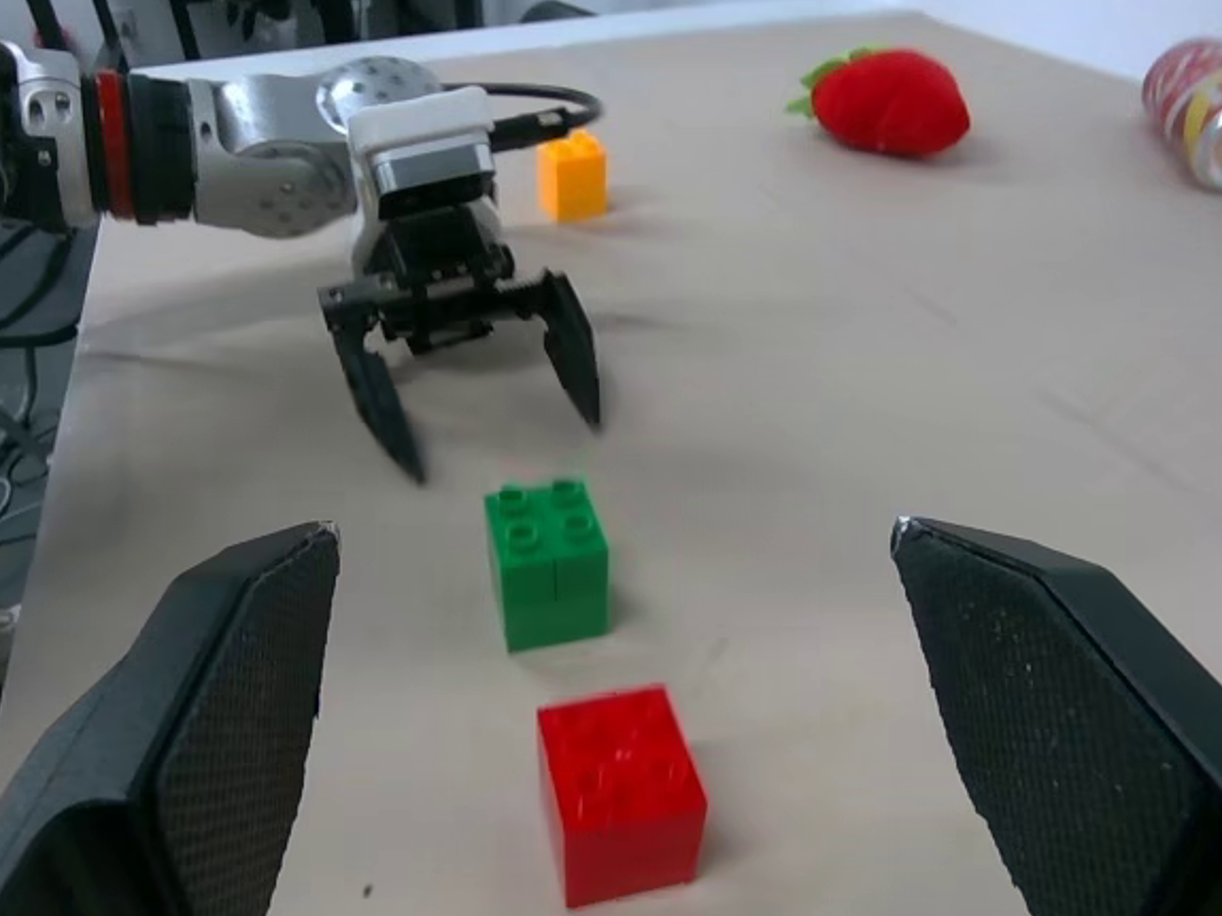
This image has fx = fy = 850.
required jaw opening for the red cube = 0.029 metres
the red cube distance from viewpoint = 0.163 metres
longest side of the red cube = 0.043 metres
